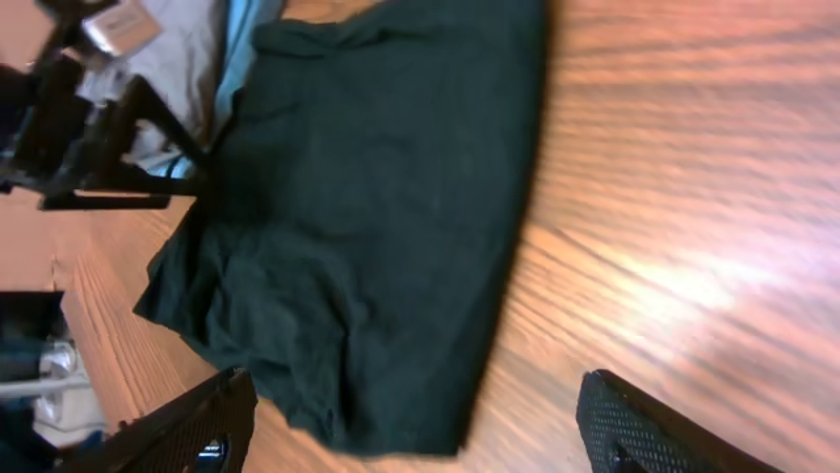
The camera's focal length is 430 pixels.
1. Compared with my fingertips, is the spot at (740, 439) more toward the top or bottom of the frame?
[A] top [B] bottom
B
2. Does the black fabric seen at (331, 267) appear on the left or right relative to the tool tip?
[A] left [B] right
A
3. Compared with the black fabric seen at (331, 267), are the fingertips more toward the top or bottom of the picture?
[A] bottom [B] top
A
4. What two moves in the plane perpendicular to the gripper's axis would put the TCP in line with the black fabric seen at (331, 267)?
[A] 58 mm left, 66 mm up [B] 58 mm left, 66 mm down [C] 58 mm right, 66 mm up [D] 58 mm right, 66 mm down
B
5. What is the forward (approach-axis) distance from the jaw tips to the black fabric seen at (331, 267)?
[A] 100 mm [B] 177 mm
B
